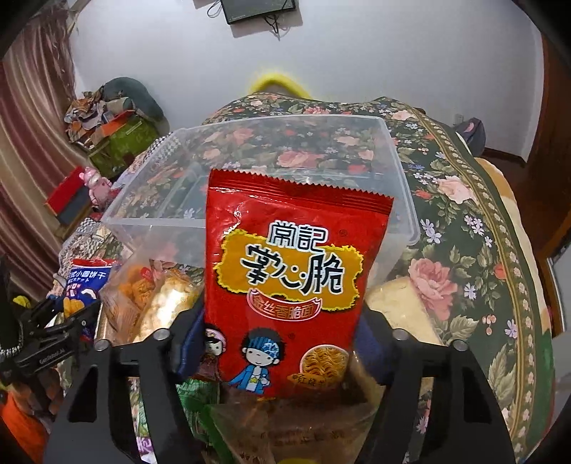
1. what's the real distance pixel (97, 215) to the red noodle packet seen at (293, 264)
About 1048 mm.
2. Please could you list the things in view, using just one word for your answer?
Snacks
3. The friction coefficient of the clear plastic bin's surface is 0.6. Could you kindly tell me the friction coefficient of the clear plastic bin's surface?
It is 0.6
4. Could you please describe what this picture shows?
A black gripper holds a red snack packet with Chinese characters and a cartoon child above a table with a floral cloth, a clear plastic bin and other packaged snacks.
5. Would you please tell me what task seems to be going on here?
Picking up packaged snacks
